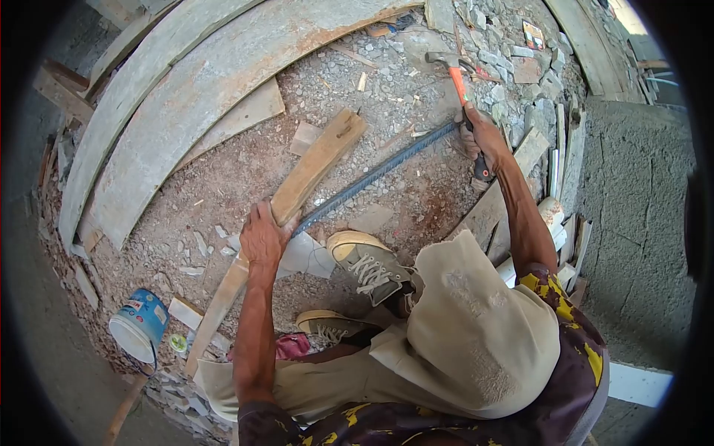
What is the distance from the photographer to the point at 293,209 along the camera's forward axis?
0.412m

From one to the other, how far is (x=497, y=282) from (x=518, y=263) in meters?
0.234

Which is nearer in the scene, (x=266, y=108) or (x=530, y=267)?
(x=530, y=267)

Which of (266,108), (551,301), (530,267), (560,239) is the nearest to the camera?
(551,301)

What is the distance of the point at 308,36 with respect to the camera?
28.8cm

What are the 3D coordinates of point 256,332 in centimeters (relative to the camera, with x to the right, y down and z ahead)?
(-16.6, 18.2, 33.4)

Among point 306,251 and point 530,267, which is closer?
point 530,267

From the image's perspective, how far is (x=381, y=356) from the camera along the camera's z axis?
0.242 meters

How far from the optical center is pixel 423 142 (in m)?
0.421

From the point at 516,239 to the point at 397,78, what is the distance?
398mm

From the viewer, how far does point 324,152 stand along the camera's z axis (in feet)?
1.175

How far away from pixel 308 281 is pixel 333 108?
0.414 metres

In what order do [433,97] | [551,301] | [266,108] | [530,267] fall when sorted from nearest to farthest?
[551,301] → [530,267] → [266,108] → [433,97]

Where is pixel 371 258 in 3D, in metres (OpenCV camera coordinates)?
(0.037, 0.072, 0.498)

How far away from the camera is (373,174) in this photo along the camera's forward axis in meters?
0.443

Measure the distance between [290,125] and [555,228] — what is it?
27.88 inches

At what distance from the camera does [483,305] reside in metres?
0.143

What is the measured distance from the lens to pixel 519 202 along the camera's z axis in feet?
1.006

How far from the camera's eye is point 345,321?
0.576m

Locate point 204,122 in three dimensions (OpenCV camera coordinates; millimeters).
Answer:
(-278, -192, 325)

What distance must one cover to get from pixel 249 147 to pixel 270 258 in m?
0.223

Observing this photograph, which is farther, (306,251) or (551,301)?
(306,251)

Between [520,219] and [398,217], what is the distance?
266mm
